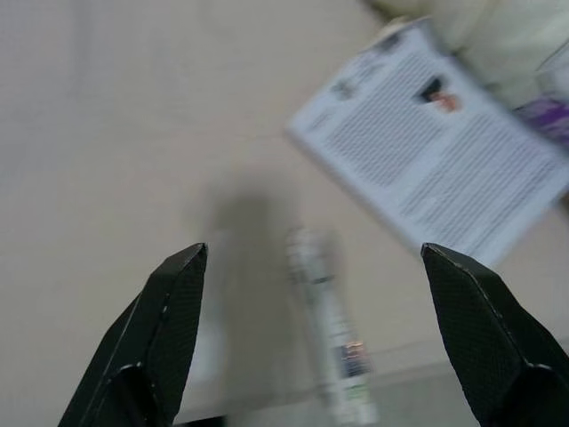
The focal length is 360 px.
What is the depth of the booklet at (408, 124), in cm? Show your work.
True size: about 20.2 cm
Endpoints: (346, 64), (521, 233)
Size in the image = sqrt((521 - 346)^2 + (233 - 64)^2) = 243 px
Depth = focal length * true size / size in the image = 360 * 20.2 / 243 = 29.9 cm
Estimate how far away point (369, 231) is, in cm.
29.4
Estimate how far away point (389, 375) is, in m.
0.28
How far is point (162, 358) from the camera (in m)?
0.07
